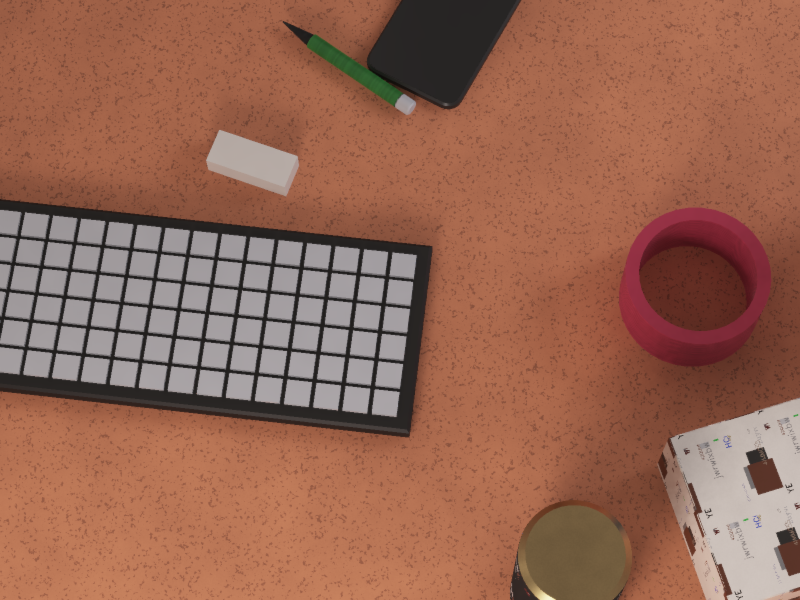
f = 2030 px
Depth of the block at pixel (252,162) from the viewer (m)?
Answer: 1.37
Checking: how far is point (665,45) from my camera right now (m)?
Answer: 1.41
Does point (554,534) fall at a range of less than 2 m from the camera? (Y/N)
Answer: Y
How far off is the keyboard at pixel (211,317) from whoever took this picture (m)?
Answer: 1.33
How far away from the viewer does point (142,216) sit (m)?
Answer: 1.36
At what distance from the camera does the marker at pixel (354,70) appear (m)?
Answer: 1.39
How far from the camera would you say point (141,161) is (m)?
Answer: 1.39
